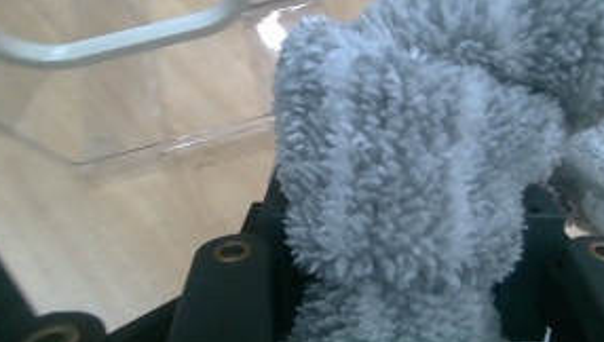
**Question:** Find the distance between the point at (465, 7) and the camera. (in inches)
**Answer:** 2.7

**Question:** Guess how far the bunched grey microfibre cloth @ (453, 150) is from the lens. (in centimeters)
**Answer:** 6.9

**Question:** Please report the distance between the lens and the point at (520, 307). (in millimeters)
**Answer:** 75

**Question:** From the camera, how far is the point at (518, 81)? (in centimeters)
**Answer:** 7.1

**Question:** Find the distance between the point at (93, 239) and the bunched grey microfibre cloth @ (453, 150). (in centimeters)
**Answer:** 21.1

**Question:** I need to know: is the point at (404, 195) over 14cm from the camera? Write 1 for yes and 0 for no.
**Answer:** 0

